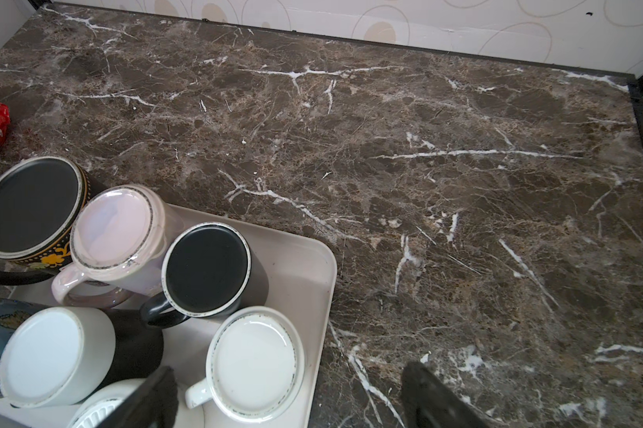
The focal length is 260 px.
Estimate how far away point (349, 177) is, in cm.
36.4
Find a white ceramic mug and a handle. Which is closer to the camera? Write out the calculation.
White ceramic mug: at (255, 361), depth ≈ 21.1 cm
Handle: at (11, 278), depth ≈ 30.3 cm
Depths: 21.1 < 30.3
Answer: white ceramic mug
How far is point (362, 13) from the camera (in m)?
0.464
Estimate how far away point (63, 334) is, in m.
0.210
